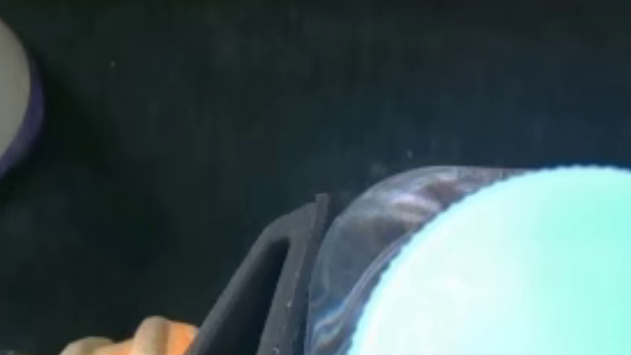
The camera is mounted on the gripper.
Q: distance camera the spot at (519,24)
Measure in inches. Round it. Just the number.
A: 9
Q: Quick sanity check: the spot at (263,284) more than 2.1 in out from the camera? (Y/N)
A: Y
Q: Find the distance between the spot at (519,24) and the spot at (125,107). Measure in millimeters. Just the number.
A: 123
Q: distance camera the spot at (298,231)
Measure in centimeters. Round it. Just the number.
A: 11
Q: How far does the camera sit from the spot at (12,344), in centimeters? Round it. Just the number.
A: 23
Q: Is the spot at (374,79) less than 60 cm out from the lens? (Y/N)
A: Y
